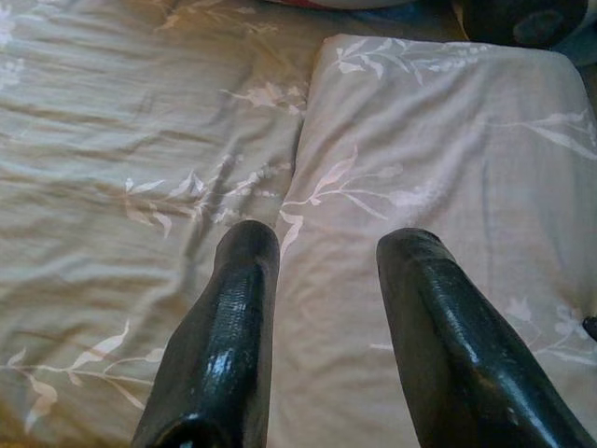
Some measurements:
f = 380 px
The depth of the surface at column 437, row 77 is 484 millimetres.
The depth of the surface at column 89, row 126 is 510 millimetres.
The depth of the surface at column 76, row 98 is 527 millimetres.
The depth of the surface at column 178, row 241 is 457 millimetres.
